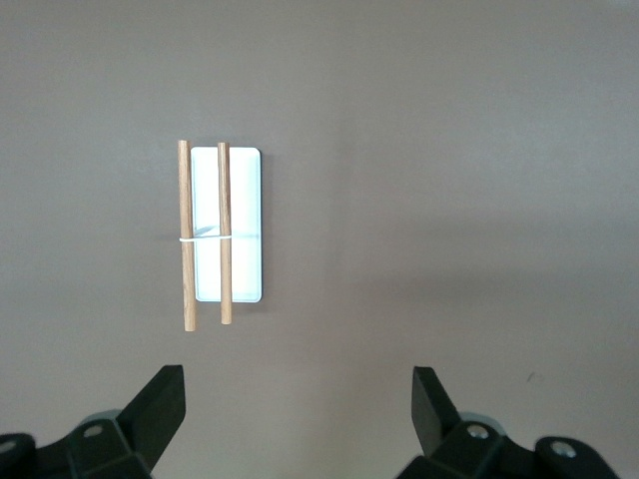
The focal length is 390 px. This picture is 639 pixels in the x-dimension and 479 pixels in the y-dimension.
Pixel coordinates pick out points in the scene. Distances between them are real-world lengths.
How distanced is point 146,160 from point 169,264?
16.6cm

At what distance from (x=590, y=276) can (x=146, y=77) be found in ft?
2.476

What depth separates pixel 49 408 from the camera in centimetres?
65.3

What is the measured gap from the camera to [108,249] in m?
0.613

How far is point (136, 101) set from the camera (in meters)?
0.579

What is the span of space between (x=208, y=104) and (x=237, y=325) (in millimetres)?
348

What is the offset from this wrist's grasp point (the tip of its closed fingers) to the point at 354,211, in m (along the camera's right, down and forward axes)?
(0.060, -0.113, 0.435)

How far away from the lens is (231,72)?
571 millimetres

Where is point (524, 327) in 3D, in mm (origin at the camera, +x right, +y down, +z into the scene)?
(328, 136, 625)

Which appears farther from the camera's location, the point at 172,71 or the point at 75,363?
the point at 75,363

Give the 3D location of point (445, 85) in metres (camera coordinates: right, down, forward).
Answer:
(0.183, -0.235, 0.571)

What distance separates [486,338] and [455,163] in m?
0.288

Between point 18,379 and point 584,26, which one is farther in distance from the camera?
point 18,379

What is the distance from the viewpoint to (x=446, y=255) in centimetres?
60.9

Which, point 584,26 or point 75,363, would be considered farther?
point 75,363

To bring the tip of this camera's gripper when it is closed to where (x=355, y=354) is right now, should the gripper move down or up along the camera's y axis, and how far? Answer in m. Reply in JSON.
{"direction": "down", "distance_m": 0.120}

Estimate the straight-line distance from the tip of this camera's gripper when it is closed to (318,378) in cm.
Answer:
50.3

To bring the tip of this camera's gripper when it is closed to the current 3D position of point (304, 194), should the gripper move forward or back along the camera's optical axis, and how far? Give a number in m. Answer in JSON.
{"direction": "forward", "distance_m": 0.433}

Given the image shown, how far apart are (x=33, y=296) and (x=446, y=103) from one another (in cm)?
72.2

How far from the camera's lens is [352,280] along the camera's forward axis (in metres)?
0.616

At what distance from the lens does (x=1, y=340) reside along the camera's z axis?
635 millimetres

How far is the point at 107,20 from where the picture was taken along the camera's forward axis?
562 mm

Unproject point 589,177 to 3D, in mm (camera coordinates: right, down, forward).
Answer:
(410, -103, 588)

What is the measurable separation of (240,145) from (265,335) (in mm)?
305

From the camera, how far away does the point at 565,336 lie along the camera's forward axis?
0.626 meters
